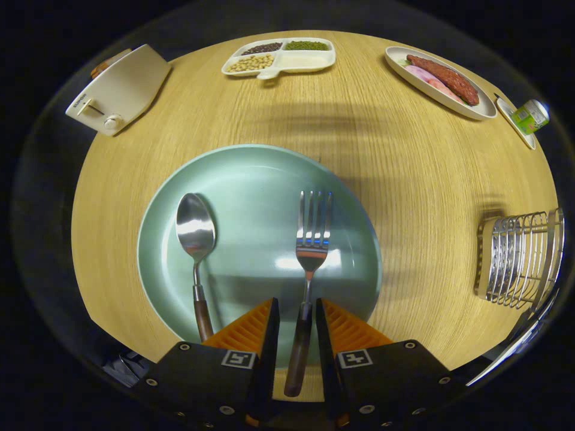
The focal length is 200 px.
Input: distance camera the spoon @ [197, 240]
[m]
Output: around 0.162 m
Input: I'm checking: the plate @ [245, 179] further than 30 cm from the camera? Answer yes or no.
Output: no
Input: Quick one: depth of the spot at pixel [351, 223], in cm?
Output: around 13.8 cm
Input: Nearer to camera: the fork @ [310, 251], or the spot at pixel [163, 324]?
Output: the fork @ [310, 251]
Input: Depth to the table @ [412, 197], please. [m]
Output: around 0.152 m
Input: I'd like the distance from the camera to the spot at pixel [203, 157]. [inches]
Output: around 5.9 in
